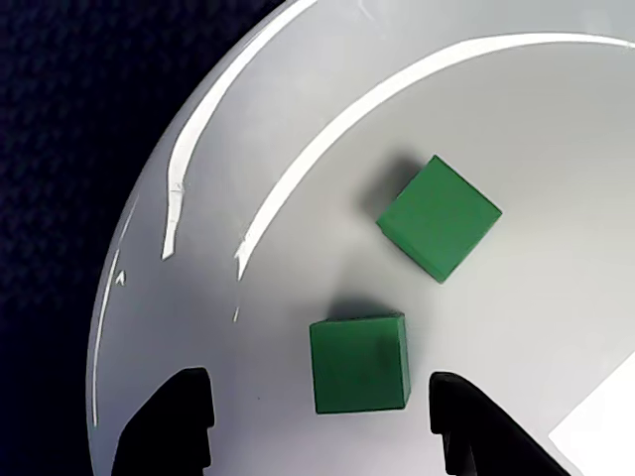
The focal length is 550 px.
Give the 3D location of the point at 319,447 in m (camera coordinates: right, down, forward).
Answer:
(-0.011, 0.061, 0.146)

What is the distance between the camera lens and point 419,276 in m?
0.145

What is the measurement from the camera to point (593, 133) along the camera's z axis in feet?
0.463

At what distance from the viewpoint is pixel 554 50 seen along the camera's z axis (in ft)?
0.469

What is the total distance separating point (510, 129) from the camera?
0.467 feet

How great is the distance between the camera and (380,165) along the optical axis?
0.473 ft

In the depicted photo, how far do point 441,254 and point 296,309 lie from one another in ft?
0.146

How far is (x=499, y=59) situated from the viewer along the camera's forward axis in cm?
14.4

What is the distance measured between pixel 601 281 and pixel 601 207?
0.83 inches

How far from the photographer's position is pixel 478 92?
0.143 meters

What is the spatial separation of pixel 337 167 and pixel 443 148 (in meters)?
0.029

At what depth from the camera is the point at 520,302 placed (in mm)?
143

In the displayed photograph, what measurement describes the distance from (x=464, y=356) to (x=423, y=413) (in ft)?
0.065

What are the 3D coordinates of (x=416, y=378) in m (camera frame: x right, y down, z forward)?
(0.016, 0.039, 0.145)

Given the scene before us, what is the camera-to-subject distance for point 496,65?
5.65 inches

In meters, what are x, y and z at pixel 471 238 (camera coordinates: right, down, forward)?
(0.027, 0.001, 0.126)

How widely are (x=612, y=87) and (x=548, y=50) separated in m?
0.023

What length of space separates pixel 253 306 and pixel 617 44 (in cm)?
13.6
